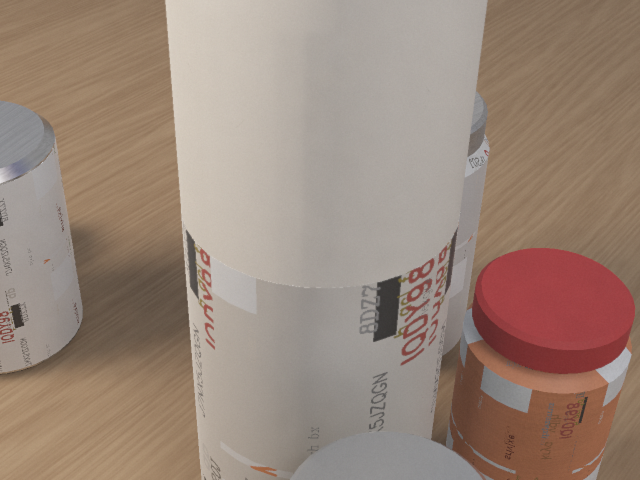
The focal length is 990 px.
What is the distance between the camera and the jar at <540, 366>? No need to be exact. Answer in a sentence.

The z-distance from the camera to the jar at <540, 366> is 34 centimeters.

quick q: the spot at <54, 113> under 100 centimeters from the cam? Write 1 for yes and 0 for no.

1

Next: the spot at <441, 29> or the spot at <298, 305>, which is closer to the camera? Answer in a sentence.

Comparing how far the spot at <441, 29> and the spot at <298, 305> are from the camera, the nearer is the spot at <441, 29>.

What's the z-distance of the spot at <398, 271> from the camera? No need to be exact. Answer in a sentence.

The camera sees the spot at <398, 271> at a depth of 28 centimeters.

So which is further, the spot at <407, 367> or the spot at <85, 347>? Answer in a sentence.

Of the spot at <407, 367> and the spot at <85, 347>, the camera is farther from the spot at <85, 347>.

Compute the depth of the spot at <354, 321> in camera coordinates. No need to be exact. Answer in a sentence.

The spot at <354, 321> is at a depth of 29 centimeters.

